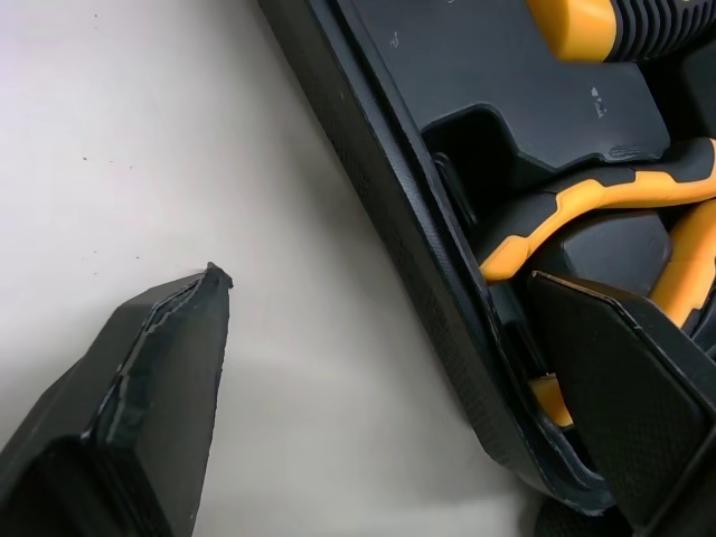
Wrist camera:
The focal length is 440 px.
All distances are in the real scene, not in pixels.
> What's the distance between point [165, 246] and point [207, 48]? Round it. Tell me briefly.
Roughly 5 centimetres.
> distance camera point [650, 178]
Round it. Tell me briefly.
11 centimetres, roughly.
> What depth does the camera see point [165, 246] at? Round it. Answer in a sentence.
Point [165, 246] sits about 10 centimetres away.
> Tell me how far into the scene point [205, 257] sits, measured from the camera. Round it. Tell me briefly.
10 centimetres, roughly.
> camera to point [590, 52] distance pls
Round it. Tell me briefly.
Maybe 12 centimetres.
